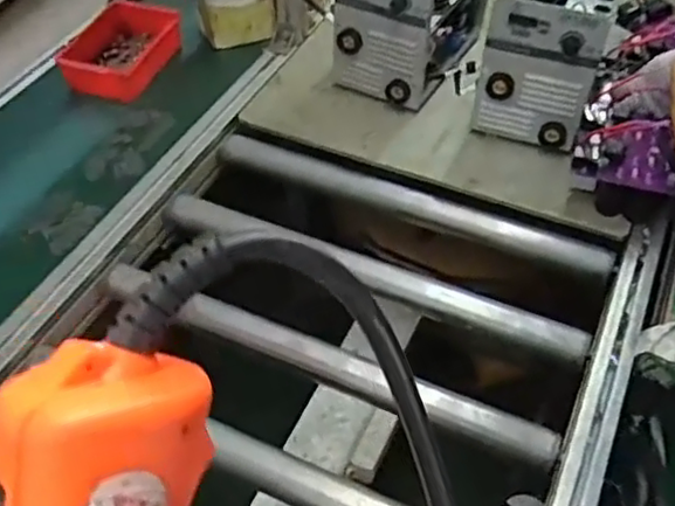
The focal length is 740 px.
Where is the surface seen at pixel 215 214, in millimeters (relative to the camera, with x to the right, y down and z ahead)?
(-168, -52, 1002)

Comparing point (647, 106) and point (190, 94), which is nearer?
point (647, 106)

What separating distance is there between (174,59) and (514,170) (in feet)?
1.91

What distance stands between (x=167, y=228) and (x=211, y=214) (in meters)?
0.09

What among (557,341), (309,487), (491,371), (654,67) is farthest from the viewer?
(491,371)

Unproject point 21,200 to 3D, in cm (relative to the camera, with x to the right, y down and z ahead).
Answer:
(-45.9, -7.5, 105.5)

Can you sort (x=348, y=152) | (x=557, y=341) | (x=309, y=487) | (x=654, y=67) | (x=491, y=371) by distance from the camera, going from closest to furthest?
(x=309, y=487) → (x=557, y=341) → (x=654, y=67) → (x=348, y=152) → (x=491, y=371)

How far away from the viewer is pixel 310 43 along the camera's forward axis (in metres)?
1.26

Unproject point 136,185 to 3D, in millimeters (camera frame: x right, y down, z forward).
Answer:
(-284, -94, 1028)

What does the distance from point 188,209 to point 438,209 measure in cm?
35.1

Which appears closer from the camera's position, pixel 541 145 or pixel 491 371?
pixel 541 145

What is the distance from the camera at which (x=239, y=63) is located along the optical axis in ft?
4.06

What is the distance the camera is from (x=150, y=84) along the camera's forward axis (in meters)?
1.20

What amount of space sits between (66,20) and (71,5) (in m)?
0.04

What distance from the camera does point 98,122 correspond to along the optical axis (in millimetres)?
1150

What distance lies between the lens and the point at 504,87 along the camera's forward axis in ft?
3.43

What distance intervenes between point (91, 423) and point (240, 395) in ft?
2.60

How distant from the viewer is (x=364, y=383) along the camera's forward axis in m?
0.84

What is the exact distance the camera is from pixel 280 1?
1.23 meters

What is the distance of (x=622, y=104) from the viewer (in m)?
1.06

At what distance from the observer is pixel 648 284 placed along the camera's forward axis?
0.92m

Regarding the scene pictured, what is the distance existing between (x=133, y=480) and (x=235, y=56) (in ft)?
3.84

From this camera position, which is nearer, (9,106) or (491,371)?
(9,106)
